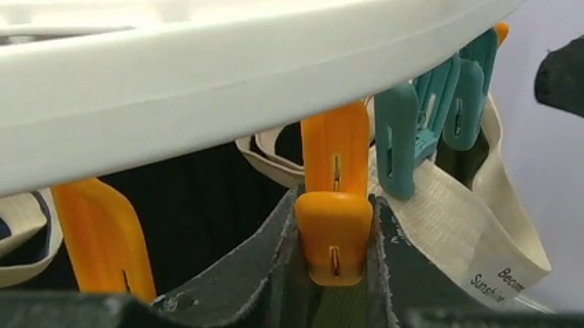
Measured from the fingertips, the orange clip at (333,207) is 0.031m away.
